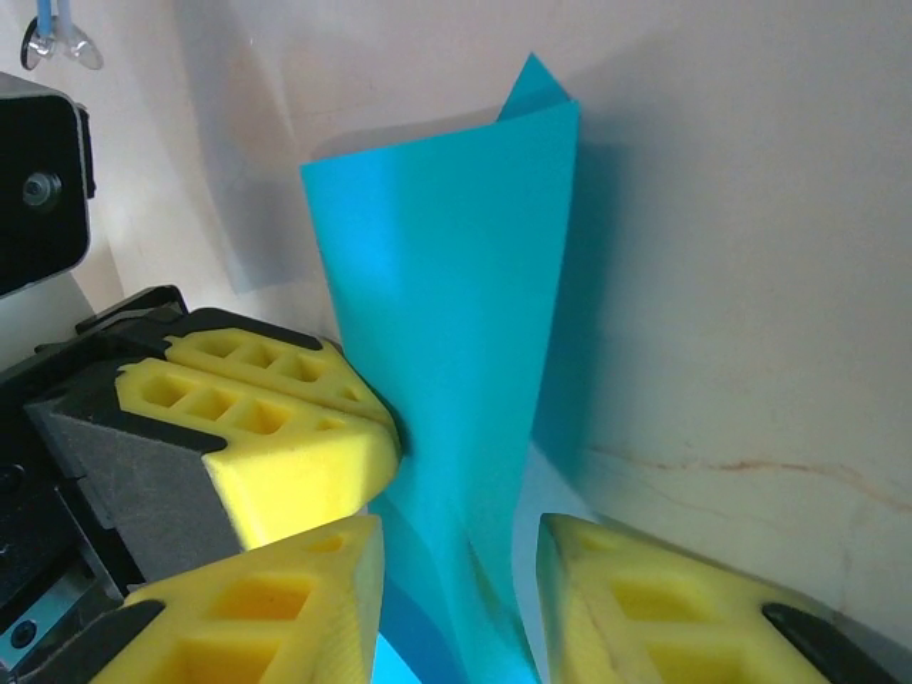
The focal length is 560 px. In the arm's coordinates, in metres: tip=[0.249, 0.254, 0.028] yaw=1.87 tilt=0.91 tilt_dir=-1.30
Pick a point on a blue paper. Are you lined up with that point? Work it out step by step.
Blue paper: pixel (442, 231)
Going straight down, the gripper lands at: (514, 511)
Gap right in the picture ≈ -0.022 m
Gap up in the picture ≈ 0.047 m
Picture right, in the arm's axes = (cos(yaw), sin(yaw)) = (cos(1.87), sin(1.87)) = (-0.295, 0.956)
Picture up, in the arm's axes = (-sin(yaw), cos(yaw)) = (-0.956, -0.295)
Move = gap right · picture right + gap up · picture up = -0.022 · (-0.295, 0.956) + 0.047 · (-0.956, -0.295) = (-0.038, -0.035) m
New position = tip + move = (0.249, 0.254) + (-0.038, -0.035) = (0.211, 0.219) m
Distance to move = √((-0.038)² + (-0.035)²) = 0.052 m
Lined up (within 0.02 m)? 0.052 ≥ 0.02, so no
